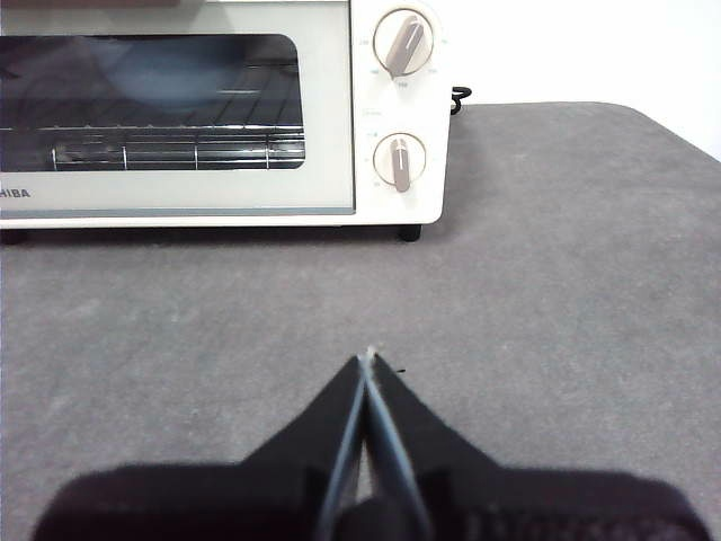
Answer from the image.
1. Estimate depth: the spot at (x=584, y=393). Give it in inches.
Close to 11.1 inches.
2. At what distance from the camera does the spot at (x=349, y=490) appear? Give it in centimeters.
The camera is 10.4 centimeters from the spot at (x=349, y=490).
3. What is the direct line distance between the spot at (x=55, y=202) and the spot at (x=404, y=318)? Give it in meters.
About 0.261 meters.
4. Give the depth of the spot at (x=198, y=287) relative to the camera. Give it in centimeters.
That's 35.7 centimeters.
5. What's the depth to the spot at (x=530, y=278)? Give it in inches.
About 14.6 inches.
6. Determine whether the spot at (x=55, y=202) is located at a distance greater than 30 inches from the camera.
No
